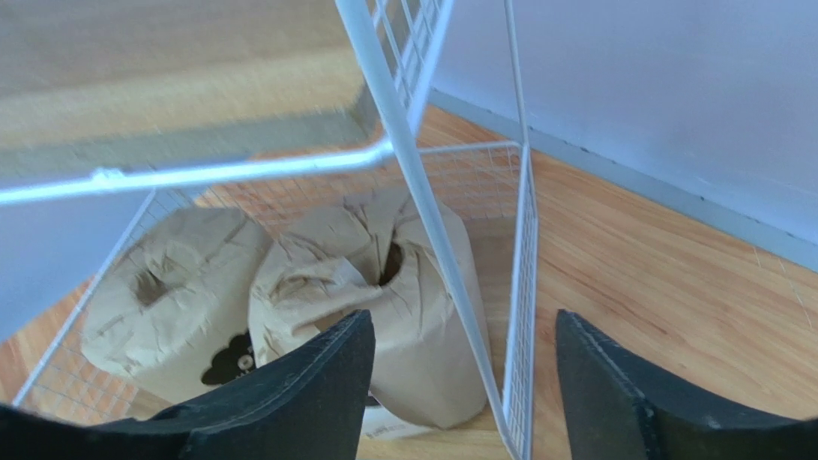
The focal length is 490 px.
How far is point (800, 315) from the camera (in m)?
0.30
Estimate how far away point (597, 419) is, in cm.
10.4
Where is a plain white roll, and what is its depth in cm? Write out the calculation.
Pixel: (168, 302)
Edges: (135, 384), (219, 208)
Span in the image = √((219 - 135)² + (384 - 208)²) = 195 px
Actual span ≈ 10.5 cm
Depth = focal length × actual span / span in the image = 490 × 10.5 / 195 = 26.4 cm
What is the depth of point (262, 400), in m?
0.08
